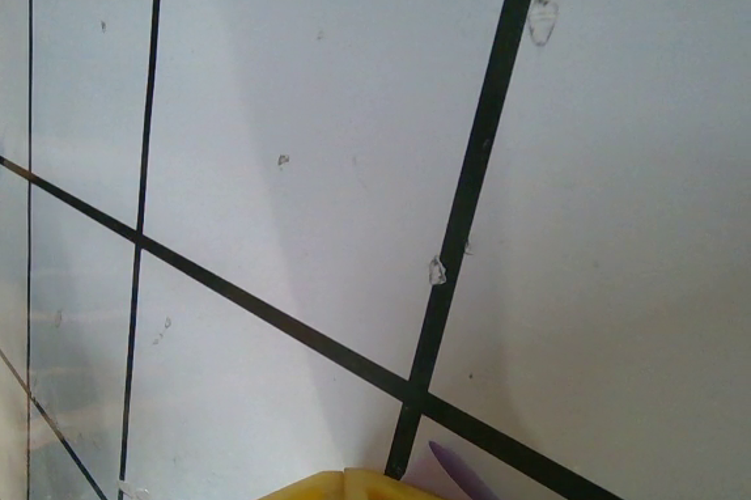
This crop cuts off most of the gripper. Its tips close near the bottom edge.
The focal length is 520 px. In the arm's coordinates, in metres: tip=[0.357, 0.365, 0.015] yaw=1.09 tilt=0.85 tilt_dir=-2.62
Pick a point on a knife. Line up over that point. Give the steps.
Knife: pixel (479, 484)
Where the gripper would land: (358, 491)
Error right in the picture ≈ 0.025 m
Error up in the picture ≈ 0.008 m
Picture right, in the arm's axes = (cos(yaw), sin(yaw)) = (cos(1.09), sin(1.09)) = (0.462, 0.887)
Picture up, in the arm's axes = (-sin(yaw), cos(yaw)) = (-0.887, 0.462)
Move = error right × picture right + error up × picture up = 0.025 × (0.462, 0.887) + 0.008 × (-0.887, 0.462) = (0.004, 0.026) m
New position = tip + move = (0.357, 0.365) + (0.004, 0.026) = (0.361, 0.391) m
Length of the move = √(0.004² + 0.026²) = 0.026 m
Lined up to begin with (within 0.02 m)? 0.026 ≥ 0.02, so no
